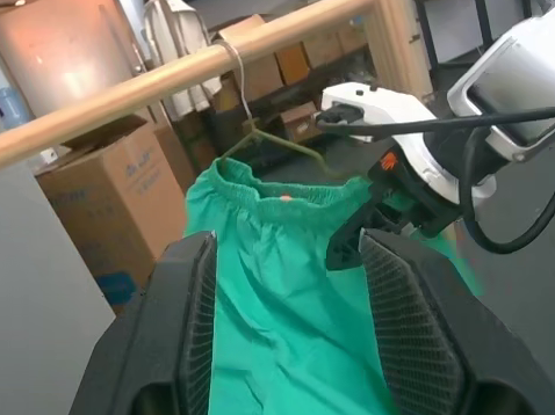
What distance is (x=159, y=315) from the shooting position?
0.070 metres

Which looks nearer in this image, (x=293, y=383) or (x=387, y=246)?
(x=387, y=246)

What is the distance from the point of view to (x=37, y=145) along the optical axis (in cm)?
38.2

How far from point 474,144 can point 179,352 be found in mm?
248

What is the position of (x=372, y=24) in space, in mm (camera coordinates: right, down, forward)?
(90, -175, 440)

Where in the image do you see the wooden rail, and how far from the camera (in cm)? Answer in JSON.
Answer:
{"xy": [114, 99], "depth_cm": 39.8}

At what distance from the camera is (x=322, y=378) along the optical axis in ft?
1.200

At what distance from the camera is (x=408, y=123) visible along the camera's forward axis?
258 mm

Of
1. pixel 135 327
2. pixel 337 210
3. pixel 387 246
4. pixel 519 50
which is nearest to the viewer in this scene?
pixel 135 327

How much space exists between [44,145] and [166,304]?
1.216 feet

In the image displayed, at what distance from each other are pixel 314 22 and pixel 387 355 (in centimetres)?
38.7

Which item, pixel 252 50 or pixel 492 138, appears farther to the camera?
pixel 252 50

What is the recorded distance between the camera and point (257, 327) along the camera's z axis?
0.398 metres

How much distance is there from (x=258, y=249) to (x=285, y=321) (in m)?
0.066

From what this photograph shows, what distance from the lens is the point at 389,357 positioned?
92 millimetres

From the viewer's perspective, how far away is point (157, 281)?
7.7 centimetres

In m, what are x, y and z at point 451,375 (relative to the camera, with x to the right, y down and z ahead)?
(0.024, 0.023, 0.064)

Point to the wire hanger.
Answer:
(271,138)

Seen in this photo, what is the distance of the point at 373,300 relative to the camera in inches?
4.23
